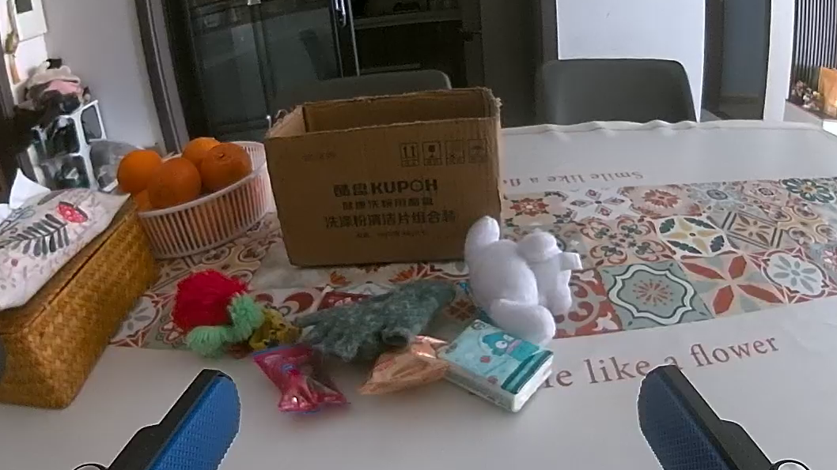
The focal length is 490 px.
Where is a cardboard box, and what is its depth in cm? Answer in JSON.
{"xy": [375, 181], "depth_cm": 46.7}
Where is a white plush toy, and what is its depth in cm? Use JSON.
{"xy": [520, 280], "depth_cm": 39.2}
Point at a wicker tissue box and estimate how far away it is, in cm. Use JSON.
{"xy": [54, 337], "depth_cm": 33.7}
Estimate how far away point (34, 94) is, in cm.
140.2
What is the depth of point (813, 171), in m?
0.65
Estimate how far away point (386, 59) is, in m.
3.43
